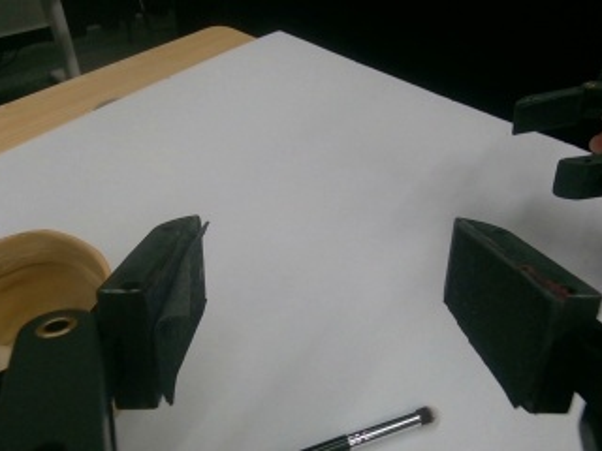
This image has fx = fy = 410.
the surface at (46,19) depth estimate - 55.6 in
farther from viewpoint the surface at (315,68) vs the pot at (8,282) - The surface at (315,68)
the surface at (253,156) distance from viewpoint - 13.7 in
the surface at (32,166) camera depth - 12.0 in
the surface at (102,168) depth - 12.3 in
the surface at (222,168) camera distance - 13.1 in
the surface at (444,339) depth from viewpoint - 9.9 in
